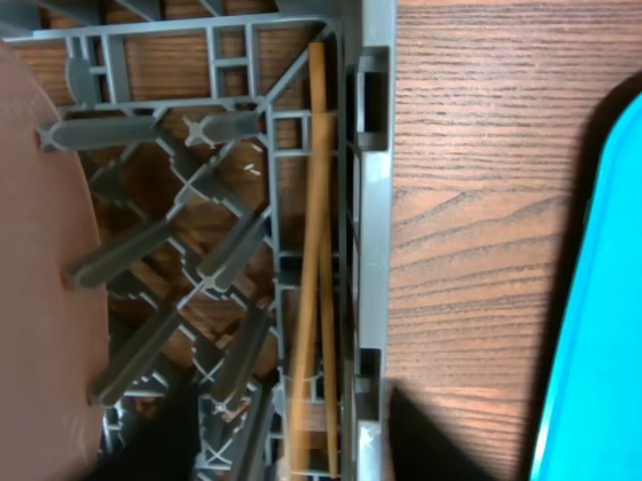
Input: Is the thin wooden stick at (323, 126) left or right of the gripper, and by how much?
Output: Right 0.5 inches
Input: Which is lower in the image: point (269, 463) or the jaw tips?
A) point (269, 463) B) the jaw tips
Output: A
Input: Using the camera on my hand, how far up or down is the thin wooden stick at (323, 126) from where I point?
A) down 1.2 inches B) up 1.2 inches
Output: B
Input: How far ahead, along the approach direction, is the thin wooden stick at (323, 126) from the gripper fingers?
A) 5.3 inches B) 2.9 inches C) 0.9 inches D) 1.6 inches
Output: A
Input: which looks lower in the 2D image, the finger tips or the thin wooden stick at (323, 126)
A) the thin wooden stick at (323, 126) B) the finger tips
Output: B
